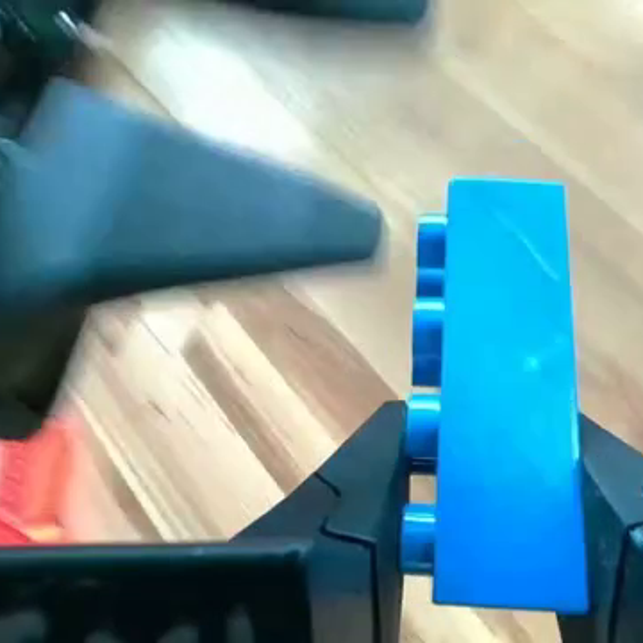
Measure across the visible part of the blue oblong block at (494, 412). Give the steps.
Physical span ≈ 6.4 cm
Edge pixels: (494, 179), (494, 608)
Span in pixels = 608 - 179 = 429 px
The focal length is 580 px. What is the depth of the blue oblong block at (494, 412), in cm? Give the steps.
Distance from the camera = focal length * physical span / span in pixels = 580 * 6.4 / 429 = 8.7 cm
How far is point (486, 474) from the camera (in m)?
0.077
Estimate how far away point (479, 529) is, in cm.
7.4
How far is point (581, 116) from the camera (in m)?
0.261
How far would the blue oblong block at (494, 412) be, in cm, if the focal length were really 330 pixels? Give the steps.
Distance from the camera = focal length * physical span / span in pixels = 330 * 6.4 / 429 = 4.9 cm
